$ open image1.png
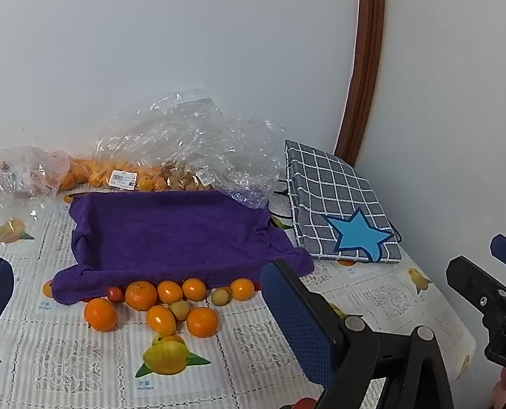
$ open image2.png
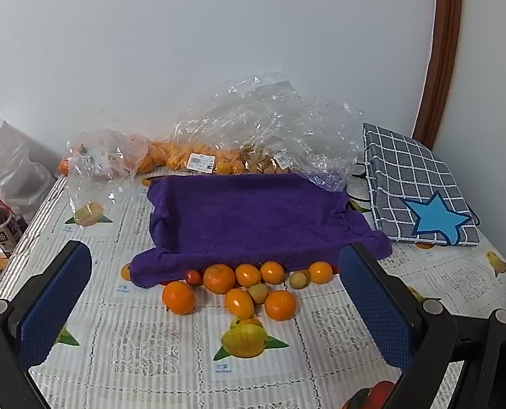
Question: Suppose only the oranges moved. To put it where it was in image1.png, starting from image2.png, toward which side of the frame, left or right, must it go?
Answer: left

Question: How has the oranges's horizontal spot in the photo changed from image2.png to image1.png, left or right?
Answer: left

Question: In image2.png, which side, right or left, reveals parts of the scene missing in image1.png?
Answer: left

